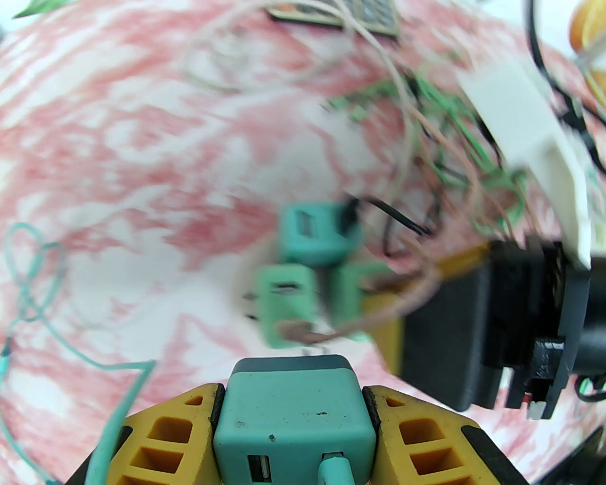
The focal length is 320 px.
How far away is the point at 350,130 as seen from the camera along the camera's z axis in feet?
0.827

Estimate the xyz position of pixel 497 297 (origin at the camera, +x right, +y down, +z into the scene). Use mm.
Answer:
(70, 18, 92)

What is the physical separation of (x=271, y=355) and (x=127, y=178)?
175 mm

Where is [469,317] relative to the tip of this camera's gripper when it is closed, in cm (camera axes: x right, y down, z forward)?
(6.5, -2.1, 0.2)

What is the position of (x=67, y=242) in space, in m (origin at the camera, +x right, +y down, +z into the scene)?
(-0.183, -0.001, 0.209)

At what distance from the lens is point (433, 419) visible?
0.068 meters

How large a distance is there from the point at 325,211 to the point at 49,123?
28.2 cm

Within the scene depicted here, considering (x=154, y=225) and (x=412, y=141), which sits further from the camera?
(x=412, y=141)

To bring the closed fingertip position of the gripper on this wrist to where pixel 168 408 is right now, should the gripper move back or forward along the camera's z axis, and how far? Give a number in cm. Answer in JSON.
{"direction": "back", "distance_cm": 1.8}

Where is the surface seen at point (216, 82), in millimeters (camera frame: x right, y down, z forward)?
(-67, -140, 246)

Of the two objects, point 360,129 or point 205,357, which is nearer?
point 205,357

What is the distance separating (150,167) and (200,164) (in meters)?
0.041

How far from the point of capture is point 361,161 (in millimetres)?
248

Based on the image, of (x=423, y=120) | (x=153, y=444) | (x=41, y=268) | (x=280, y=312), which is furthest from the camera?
(x=423, y=120)

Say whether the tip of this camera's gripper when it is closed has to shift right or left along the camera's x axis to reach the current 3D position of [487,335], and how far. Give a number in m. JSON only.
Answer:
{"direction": "right", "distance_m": 0.074}

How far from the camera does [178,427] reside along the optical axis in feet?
0.229

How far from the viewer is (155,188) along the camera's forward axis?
0.739ft

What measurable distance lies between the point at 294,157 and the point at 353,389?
195 mm

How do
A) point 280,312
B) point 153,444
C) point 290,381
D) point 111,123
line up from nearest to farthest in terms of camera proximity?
point 153,444 → point 290,381 → point 280,312 → point 111,123

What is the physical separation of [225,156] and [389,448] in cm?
22.2

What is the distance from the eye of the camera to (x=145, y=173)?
0.226 m

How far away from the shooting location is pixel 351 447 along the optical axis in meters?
0.063

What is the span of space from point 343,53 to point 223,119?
0.137 meters

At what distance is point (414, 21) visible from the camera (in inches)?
11.52

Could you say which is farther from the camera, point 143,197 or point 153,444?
point 143,197

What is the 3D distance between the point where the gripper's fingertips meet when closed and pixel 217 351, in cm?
13.3

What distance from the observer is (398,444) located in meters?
0.061
